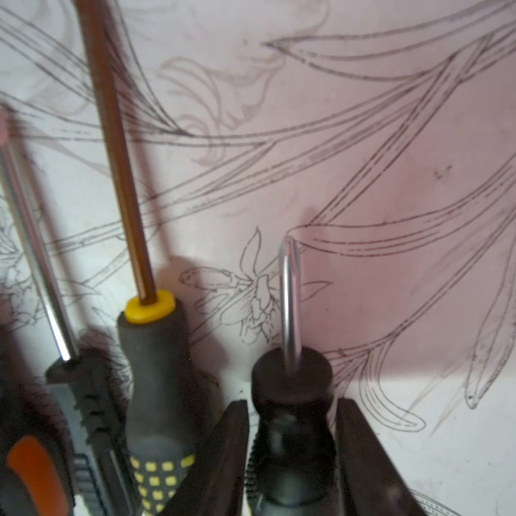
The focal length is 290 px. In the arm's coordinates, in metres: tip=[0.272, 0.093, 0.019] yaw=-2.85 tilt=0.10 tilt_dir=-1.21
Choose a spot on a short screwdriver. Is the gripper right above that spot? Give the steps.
Short screwdriver: pixel (291, 375)
Spot straight below the gripper: (293, 418)
Gap right in the picture ≈ -0.001 m
Gap up in the picture ≈ 0.018 m
Picture right, in the arm's axes = (cos(yaw), sin(yaw)) = (cos(-2.85), sin(-2.85)) = (-0.958, -0.287)
Picture up, in the arm's axes = (-sin(yaw), cos(yaw)) = (0.287, -0.958)
Move = gap right × picture right + gap up × picture up = -0.001 × (-0.958, -0.287) + 0.018 × (0.287, -0.958) = (0.006, -0.017) m
Target = tip + move = (0.272, 0.093) + (0.006, -0.017) = (0.278, 0.076) m
Distance to move = √(0.006² + (-0.017)²) = 0.018 m
Lined up (within 0.02 m)? 0.018 < 0.02, so yes
